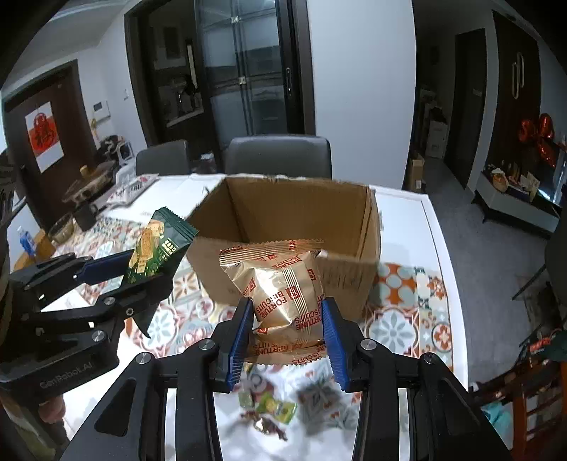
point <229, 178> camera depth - 13.3 inches
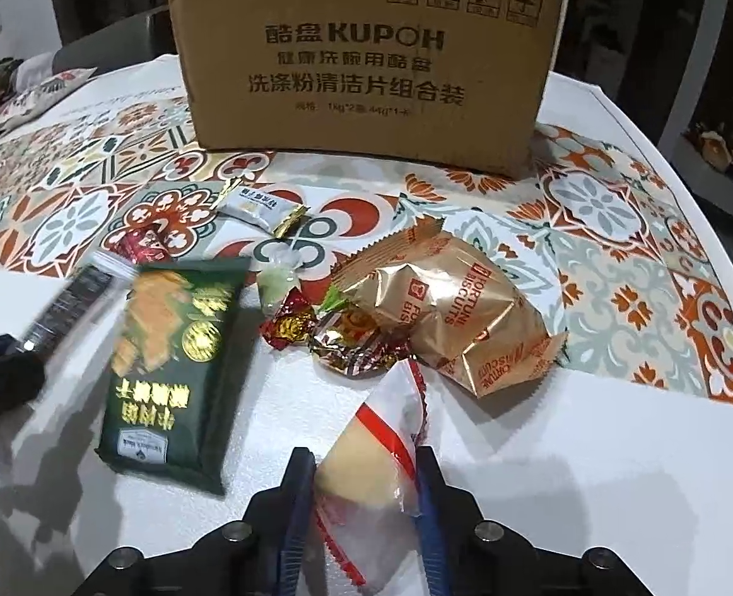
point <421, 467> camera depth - 3.9 inches
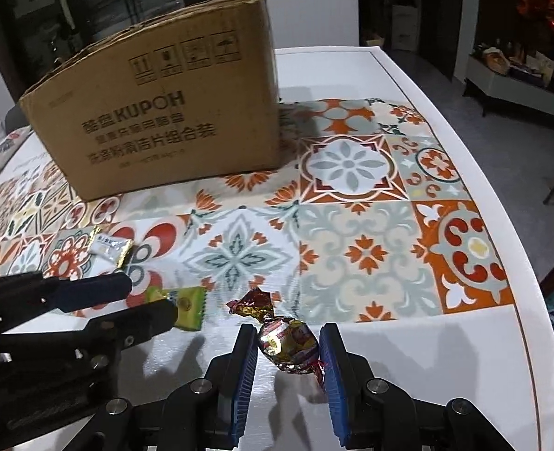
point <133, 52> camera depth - 6.4 inches
